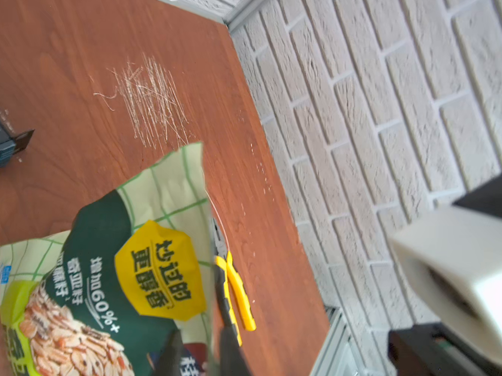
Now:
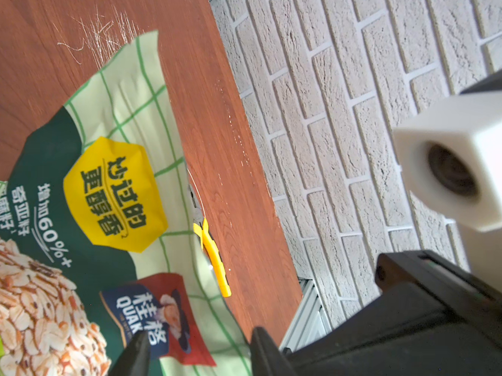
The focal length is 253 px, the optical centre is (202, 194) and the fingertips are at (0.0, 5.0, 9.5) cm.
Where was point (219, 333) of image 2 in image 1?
out of view
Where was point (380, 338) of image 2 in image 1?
out of view
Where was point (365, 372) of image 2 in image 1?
out of view
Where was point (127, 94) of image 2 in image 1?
[173, 192]
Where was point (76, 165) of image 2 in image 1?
[126, 244]
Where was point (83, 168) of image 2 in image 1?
[133, 248]
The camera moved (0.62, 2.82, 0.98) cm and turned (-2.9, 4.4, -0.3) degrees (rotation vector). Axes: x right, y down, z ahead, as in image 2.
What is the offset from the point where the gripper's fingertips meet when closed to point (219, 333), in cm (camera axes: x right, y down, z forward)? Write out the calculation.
Same point in image 1: out of view, so can't triangulate
Depth ≈ 9.9 cm
Right of the camera ≈ 0.7 cm
Down from the camera ≈ 5.1 cm
Offset = (right, down, depth) - fingertips = (0.7, 5.1, 9.9) - (0.0, 5.0, 9.5) = (0.7, 0.1, 0.4) cm
If I closed now, would that point be between the fingertips? yes
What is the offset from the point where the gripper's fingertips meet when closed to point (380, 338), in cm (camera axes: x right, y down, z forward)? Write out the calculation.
Same point in image 1: out of view, so can't triangulate
Depth ≈ 10.3 cm
Right of the camera ≈ 7.3 cm
Down from the camera ≈ 5.5 cm
Offset = (right, down, depth) - fingertips = (7.3, 5.5, 10.3) - (0.0, 5.0, 9.5) = (7.3, 0.5, 0.8) cm
If I closed now, would that point be between the fingertips? no
